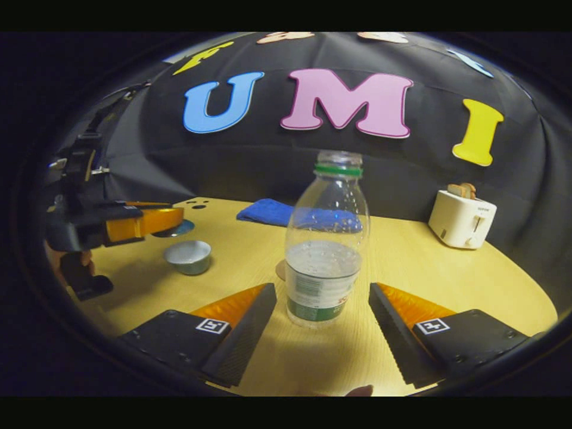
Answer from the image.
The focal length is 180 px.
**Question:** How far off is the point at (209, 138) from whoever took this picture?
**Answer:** 58.7cm

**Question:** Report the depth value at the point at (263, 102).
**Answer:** 46.8cm

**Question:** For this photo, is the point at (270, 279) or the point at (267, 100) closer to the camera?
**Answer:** the point at (270, 279)

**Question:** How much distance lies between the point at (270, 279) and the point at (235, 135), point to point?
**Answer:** 55.1cm

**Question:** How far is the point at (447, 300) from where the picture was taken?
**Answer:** 16.3cm

